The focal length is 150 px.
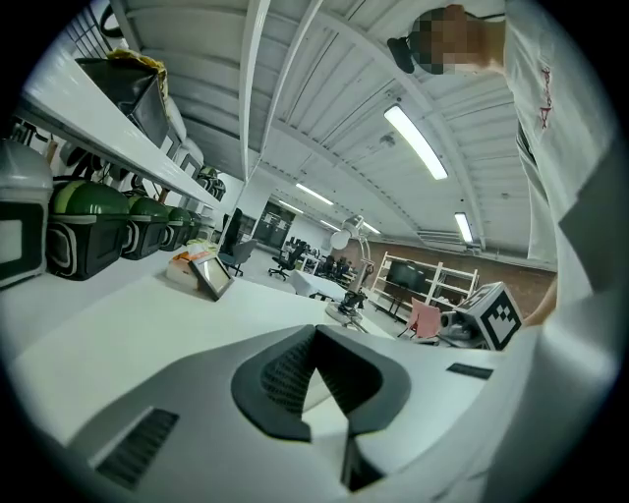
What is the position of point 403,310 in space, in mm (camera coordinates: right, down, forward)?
(2637, 1842, 3746)

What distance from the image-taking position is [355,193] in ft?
12.330

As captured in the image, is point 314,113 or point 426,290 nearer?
point 314,113

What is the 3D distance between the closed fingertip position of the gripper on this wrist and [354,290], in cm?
47.2

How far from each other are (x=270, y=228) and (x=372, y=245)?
3.760 m

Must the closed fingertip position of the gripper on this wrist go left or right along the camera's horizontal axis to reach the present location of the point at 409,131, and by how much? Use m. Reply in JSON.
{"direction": "right", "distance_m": 0.999}

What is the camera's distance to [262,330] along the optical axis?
0.287 m

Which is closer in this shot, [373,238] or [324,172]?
[324,172]

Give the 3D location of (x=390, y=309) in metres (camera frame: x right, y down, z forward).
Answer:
(2.342, 1.876, 3.988)

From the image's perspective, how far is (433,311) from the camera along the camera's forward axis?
1989 mm

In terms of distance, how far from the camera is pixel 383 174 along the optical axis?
256.7cm

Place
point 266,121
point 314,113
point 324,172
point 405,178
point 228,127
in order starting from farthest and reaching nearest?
point 324,172 > point 405,178 > point 314,113 > point 266,121 > point 228,127

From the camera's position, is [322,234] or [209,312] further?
[322,234]

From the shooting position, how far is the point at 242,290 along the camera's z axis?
17.03 inches

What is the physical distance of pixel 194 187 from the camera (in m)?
0.430

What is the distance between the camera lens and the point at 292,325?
35.8cm

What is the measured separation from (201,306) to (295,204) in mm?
4668

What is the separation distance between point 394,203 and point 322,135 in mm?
2370

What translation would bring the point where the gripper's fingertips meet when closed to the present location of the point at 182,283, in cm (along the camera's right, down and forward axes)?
(-32.3, 3.2, 17.4)

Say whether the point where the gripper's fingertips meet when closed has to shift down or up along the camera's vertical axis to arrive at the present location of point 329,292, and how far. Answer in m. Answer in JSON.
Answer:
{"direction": "down", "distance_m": 0.392}

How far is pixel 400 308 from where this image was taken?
3.836 metres

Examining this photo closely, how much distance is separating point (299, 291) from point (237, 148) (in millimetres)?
1350

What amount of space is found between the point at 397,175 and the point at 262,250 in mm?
4258

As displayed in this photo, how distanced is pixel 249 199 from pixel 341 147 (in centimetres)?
346.3

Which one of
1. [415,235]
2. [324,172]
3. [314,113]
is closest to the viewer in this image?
[314,113]

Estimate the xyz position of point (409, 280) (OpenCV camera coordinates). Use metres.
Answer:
(2.814, 0.951, 3.840)

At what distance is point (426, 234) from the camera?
147.68 inches
